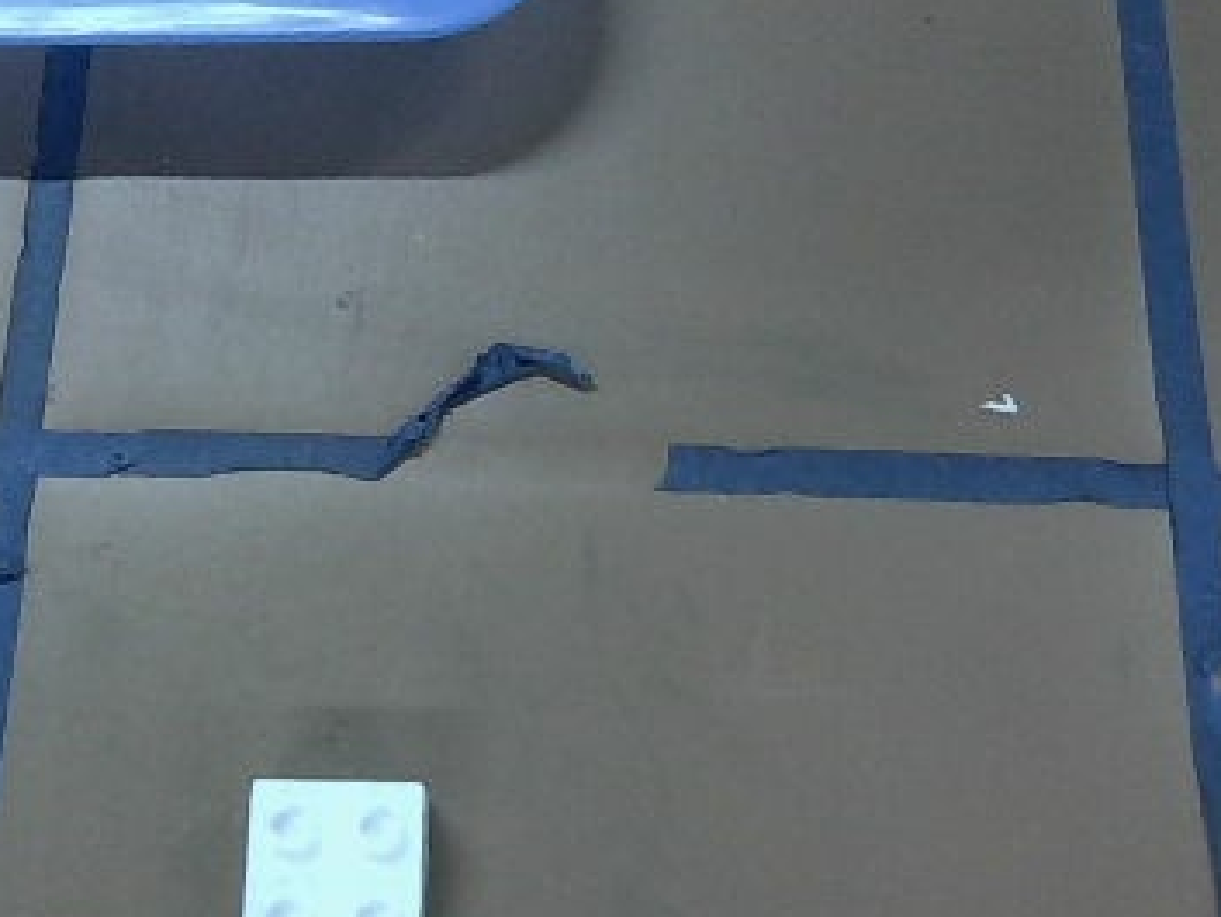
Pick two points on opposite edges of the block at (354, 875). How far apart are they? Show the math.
Physical size ≈ 3.2 cm
Edge pixels: (246, 872), (422, 877)
Apparent size = sqrt((422 - 246)^2 + (877 - 872)^2) = 176 px
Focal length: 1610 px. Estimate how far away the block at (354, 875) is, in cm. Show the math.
Distance from the camera = focal length * physical size / apparent size = 1610 * 3.2 / 176 = 29.3 cm
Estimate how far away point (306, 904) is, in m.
0.285
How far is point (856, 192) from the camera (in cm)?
34.4
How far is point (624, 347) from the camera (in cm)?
33.5
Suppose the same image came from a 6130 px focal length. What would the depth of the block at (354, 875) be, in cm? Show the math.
Distance from the camera = focal length * physical size / apparent size = 6130 * 3.2 / 176 = 111.5 cm
